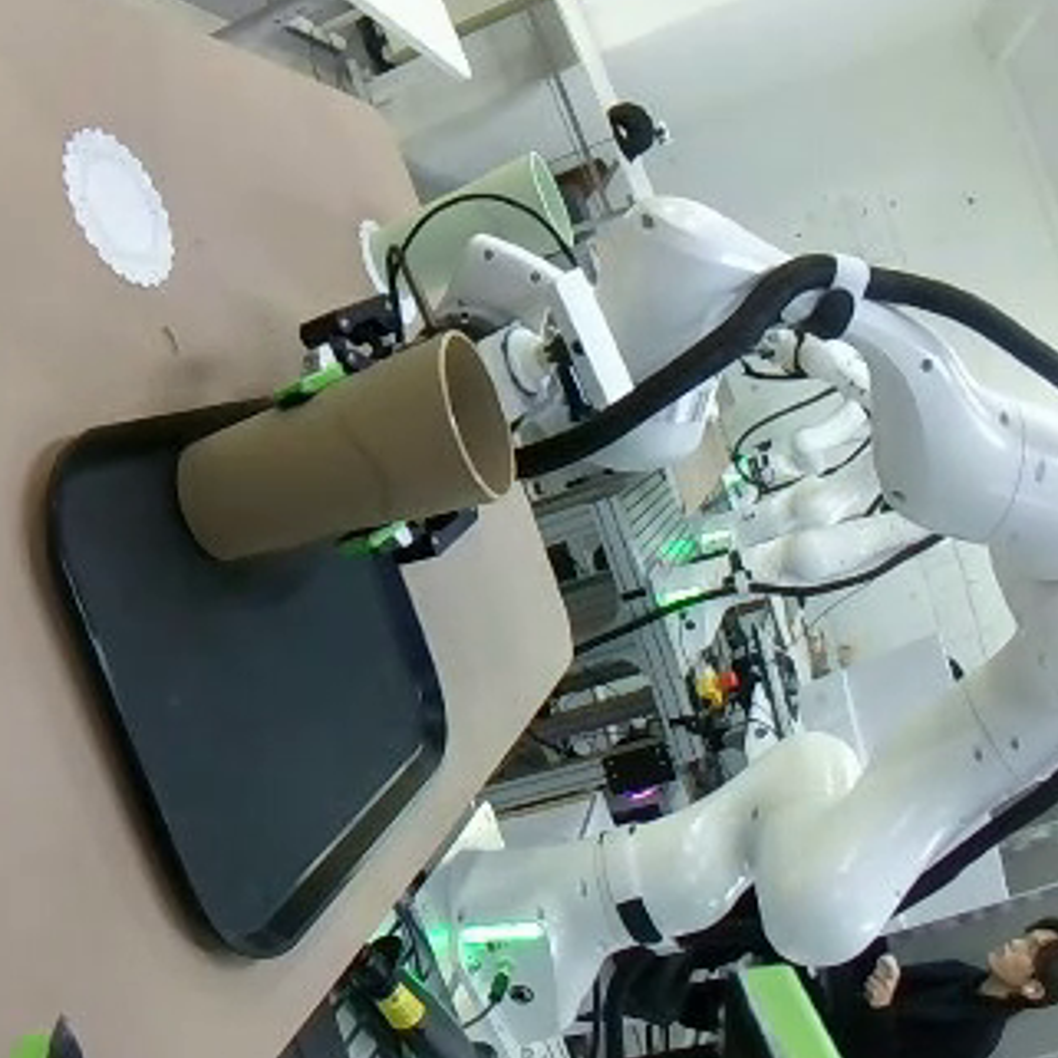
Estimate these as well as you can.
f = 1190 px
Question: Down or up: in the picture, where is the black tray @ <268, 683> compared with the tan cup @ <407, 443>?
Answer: down

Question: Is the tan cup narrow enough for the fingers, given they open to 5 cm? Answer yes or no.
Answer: no

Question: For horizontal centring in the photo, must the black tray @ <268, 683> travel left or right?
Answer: right

